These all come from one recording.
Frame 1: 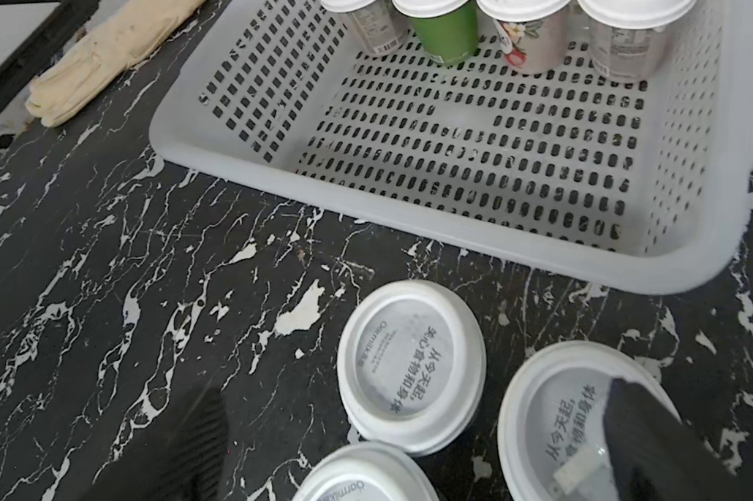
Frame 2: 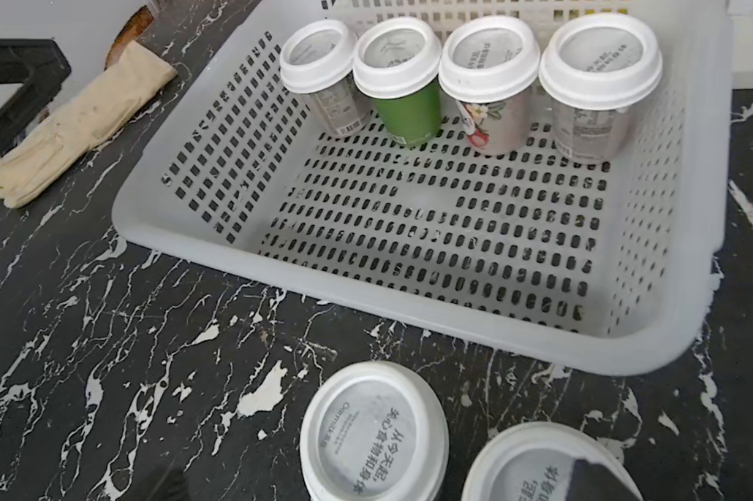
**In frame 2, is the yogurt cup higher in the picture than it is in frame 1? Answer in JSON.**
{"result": "no"}

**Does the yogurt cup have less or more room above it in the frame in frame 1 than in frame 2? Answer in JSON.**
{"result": "less"}

